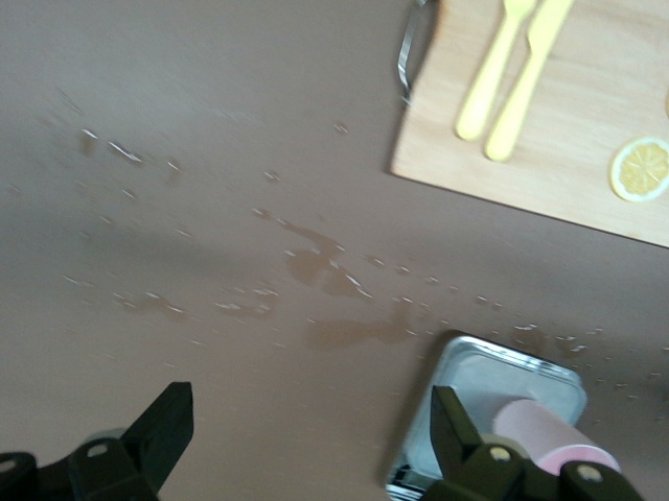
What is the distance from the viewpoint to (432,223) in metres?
0.394

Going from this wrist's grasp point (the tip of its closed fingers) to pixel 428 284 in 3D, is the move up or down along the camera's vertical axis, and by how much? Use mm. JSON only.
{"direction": "up", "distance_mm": 33}

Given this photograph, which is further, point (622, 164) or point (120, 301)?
point (120, 301)

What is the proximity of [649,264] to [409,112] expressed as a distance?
291 millimetres

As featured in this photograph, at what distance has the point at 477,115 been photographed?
1.161ft

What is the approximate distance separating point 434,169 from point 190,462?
0.409 m

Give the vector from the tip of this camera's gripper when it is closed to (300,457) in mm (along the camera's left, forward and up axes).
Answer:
(31, 286, -164)

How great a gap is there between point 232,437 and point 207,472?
5.4 cm

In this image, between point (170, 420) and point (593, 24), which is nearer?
point (170, 420)

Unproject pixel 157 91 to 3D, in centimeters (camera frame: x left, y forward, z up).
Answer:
(16.4, 36.6, 14.9)

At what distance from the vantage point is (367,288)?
1.339 feet

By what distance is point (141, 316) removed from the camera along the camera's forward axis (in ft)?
1.354

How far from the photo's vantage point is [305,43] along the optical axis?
358 millimetres

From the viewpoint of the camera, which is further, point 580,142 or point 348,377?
point 348,377

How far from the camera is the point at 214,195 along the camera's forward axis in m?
0.387

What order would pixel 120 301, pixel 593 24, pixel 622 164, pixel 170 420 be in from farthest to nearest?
pixel 120 301, pixel 622 164, pixel 593 24, pixel 170 420

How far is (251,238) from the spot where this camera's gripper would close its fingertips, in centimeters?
25.6

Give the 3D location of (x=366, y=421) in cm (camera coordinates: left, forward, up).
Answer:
(-3.1, 44.1, -18.2)

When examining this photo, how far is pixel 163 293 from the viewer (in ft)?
1.337

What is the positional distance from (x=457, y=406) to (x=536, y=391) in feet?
1.029

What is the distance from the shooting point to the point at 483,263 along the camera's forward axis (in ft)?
1.325

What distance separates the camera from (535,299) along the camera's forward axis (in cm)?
41.2

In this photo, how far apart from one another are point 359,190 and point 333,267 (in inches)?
3.14

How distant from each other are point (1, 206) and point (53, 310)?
0.112 m

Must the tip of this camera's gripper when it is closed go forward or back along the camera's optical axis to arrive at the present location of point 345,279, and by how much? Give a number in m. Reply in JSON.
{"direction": "forward", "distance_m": 0.241}

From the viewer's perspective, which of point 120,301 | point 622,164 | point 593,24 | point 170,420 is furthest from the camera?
point 120,301

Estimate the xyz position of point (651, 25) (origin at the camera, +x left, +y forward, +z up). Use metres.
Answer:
(-0.266, 0.342, 0.195)
